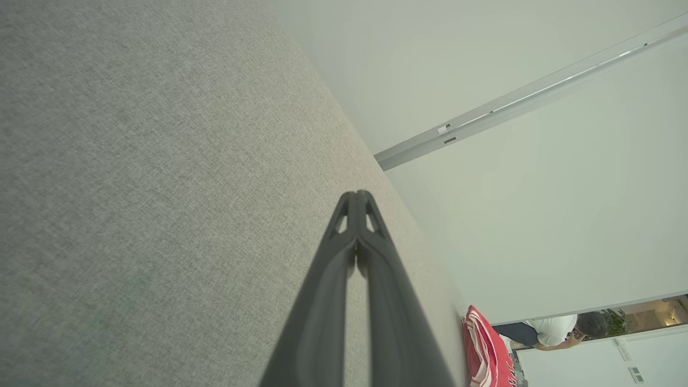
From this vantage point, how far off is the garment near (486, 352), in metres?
The camera is 0.492 metres from the garment near (486, 352).

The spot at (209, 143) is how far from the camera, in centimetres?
Somewhere near 19.6 centimetres.

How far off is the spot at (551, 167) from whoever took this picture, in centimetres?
Roughly 75.7 centimetres from the viewpoint.

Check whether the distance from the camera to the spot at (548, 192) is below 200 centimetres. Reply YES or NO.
YES

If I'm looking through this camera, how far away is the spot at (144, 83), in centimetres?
Its depth is about 17.1 centimetres.

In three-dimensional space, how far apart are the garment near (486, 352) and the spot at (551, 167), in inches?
Around 22.4 inches.

